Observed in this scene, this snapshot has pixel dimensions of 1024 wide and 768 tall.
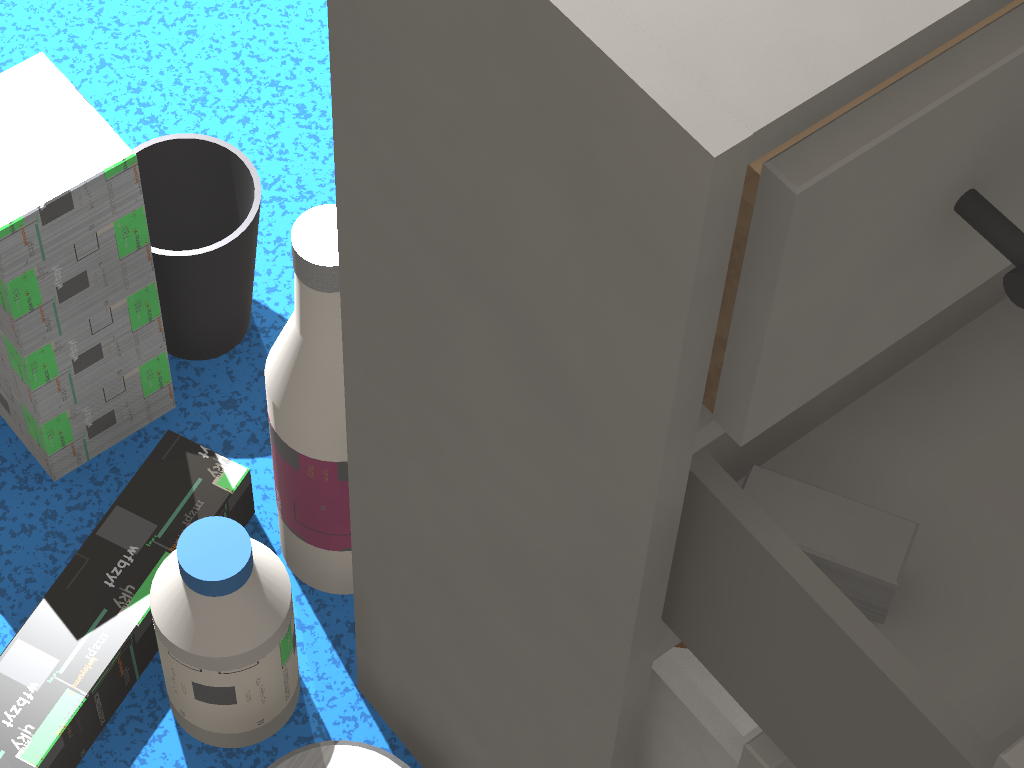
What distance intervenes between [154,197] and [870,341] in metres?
0.533

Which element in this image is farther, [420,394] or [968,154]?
[420,394]

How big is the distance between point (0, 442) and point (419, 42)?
53.1 cm

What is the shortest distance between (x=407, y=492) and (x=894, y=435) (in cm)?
17.5

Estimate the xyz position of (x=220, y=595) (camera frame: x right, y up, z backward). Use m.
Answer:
(-0.117, -0.085, -0.922)

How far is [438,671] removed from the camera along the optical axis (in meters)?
0.912

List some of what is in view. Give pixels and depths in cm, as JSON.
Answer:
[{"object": "cup", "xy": [198, 214], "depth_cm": 111.1}]

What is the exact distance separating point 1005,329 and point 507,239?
247 millimetres

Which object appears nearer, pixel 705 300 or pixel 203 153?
pixel 705 300

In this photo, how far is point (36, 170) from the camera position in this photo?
94.0 centimetres

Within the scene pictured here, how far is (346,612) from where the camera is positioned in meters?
1.047

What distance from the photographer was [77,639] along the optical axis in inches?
38.98

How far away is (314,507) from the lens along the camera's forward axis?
99.1 centimetres

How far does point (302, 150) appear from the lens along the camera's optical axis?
1198 mm

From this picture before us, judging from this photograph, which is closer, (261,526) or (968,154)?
(968,154)

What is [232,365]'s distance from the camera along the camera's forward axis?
1.121 meters

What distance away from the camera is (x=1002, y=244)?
60.2cm

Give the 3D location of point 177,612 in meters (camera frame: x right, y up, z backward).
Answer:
(-0.136, -0.093, -0.934)
